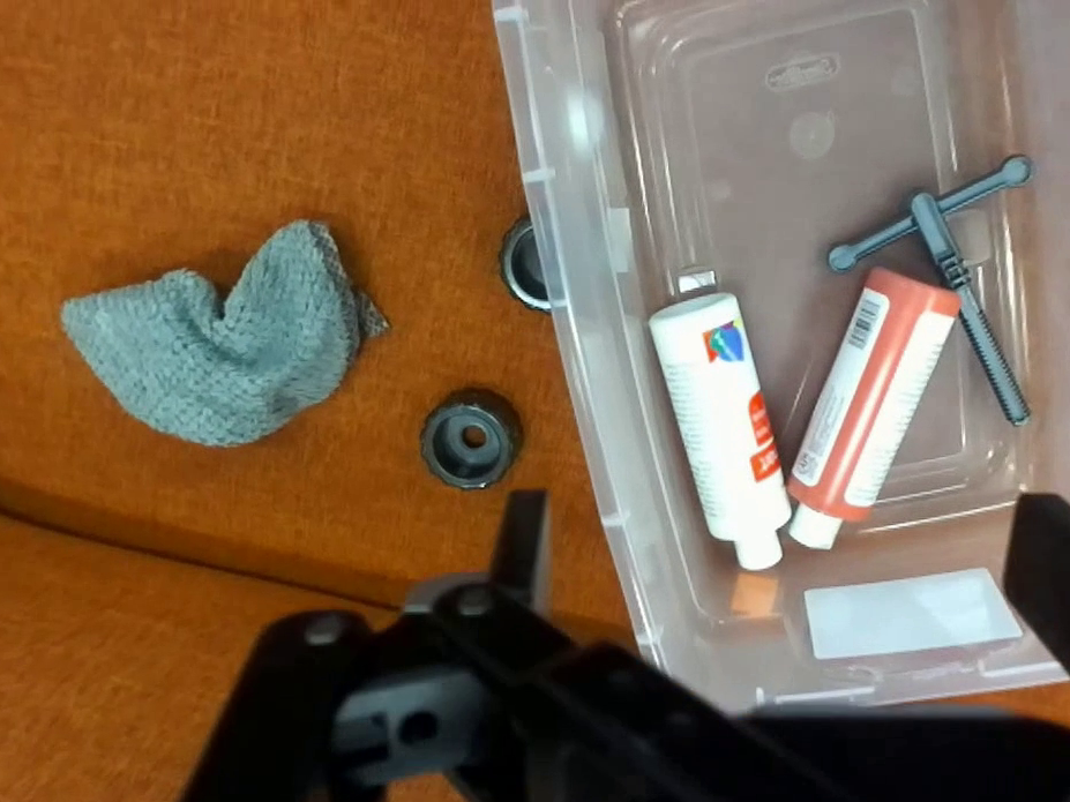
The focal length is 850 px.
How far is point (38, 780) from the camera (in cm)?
43.6
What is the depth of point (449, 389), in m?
0.553
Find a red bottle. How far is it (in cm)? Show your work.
Location: (877, 394)
Edge pixels: (819, 395), (906, 429)
Apparent span = √((906 − 819)² + (429 − 395)²) = 93 px
Real span ≈ 5.2 cm
Distance = focal length × real span ÷ apparent span = 850 × 5.2 ÷ 93 = 47.5 cm
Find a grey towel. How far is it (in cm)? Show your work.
Location: (224, 346)
Edge pixels: (208, 280), (262, 438)
Apparent span = √((262 − 208)² + (438 − 280)²) = 167 px
Real span ≈ 9.6 cm
Distance = focal length × real span ÷ apparent span = 850 × 9.6 ÷ 167 = 48.9 cm
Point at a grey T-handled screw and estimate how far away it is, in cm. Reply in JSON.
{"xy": [967, 287], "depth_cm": 47.8}
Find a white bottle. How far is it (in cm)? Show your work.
Location: (718, 416)
Edge pixels: (684, 445), (770, 422)
Apparent span = √((770 − 684)² + (445 − 422)²) = 89 px
Real span ≈ 5.3 cm
Distance = focal length × real span ÷ apparent span = 850 × 5.3 ÷ 89 = 50.6 cm
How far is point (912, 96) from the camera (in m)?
0.472
